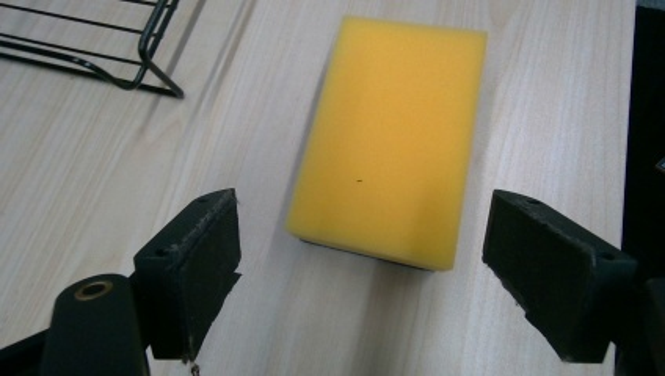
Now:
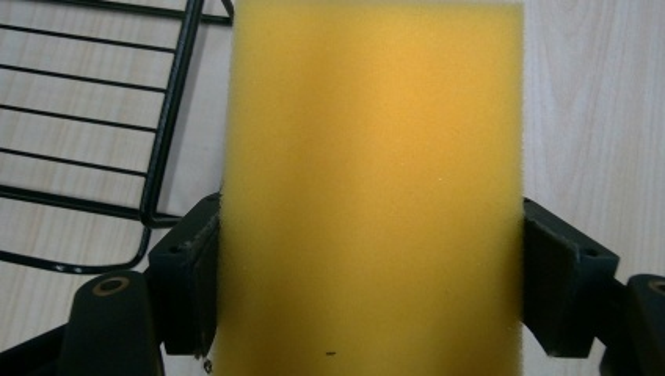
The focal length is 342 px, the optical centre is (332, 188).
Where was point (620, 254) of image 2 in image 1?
[540, 141]
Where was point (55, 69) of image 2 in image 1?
out of view
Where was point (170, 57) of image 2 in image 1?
out of view
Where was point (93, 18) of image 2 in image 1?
out of view
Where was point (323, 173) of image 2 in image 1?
out of view
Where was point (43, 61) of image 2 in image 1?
out of view
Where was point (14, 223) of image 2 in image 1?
[51, 91]
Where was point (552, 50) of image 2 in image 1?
out of view
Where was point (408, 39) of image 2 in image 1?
out of view
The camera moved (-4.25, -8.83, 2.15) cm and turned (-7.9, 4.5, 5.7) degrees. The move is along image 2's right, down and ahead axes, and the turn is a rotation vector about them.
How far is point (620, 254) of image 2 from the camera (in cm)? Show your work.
In image 1: (540, 141)
Lens distortion: small
Corrected for the turn = (540, 141) rotated by (7.9, -4.5, -5.7) degrees = (503, 76)
Disparity in y = 76 - 254 = -178 px
Pixels from centre = 76 - 188 = -112 px
Depth = (focal length * move down - pixels from centre * move ahead) / disparity = (342 * (-8.83) - (-112) * 2.15) / (-178) = (-3019.86 - (-240.8)) / (-178) = -2779.06 / (-178) = 15.6 cm
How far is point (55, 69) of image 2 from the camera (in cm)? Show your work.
In image 1: out of view, so can't triangulate
Depth: about 17.9 cm
